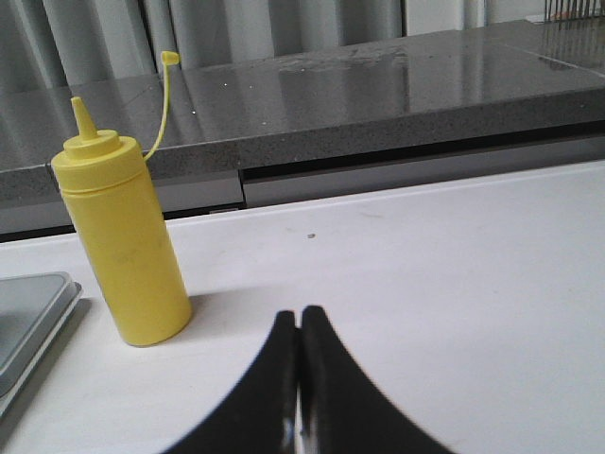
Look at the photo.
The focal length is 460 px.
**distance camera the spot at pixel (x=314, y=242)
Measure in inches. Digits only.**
20

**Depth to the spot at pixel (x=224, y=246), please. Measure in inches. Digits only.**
21

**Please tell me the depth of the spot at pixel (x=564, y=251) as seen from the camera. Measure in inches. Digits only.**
17

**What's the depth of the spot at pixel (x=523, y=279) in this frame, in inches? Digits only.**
16

